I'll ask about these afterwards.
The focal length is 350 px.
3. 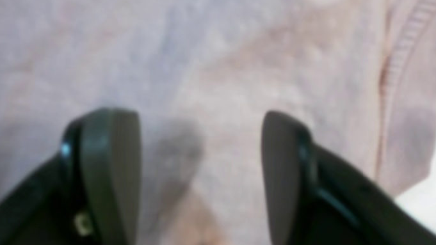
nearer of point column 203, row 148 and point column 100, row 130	point column 100, row 130
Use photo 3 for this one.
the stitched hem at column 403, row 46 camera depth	17.2 cm
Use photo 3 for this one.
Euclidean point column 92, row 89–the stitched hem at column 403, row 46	14.4 cm
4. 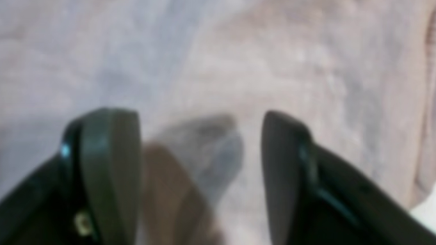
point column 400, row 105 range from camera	14.1 cm
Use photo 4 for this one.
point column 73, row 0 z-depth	14.2 cm
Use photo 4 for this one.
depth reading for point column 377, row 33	14.4 cm
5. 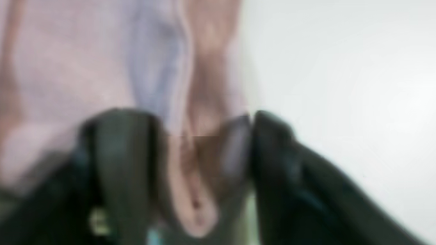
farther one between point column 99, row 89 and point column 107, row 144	point column 99, row 89
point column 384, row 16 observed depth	12.0 cm
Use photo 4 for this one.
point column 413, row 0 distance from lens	14.8 cm
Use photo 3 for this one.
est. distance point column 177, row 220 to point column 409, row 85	12.3 cm
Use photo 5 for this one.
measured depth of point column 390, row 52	11.9 cm
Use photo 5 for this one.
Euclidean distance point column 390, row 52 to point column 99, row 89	9.3 cm
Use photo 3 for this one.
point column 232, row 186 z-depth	15.5 cm
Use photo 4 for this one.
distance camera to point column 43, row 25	14.0 cm
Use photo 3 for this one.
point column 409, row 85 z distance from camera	16.9 cm
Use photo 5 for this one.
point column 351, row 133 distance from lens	11.7 cm
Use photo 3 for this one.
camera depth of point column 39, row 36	15.9 cm
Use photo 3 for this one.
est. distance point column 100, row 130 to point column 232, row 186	8.5 cm
